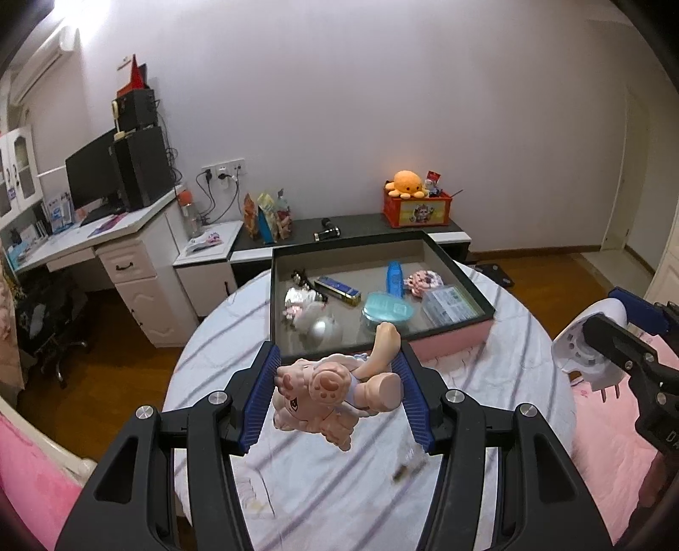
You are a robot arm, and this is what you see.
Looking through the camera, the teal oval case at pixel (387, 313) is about 0.328 meters away.
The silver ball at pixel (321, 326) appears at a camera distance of 0.303 meters.
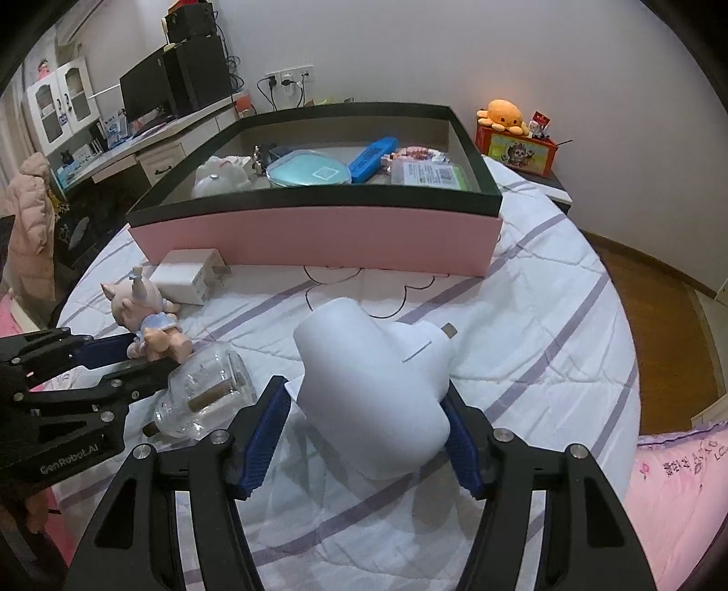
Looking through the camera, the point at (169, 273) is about 0.167 meters away.
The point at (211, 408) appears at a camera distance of 0.120 meters.
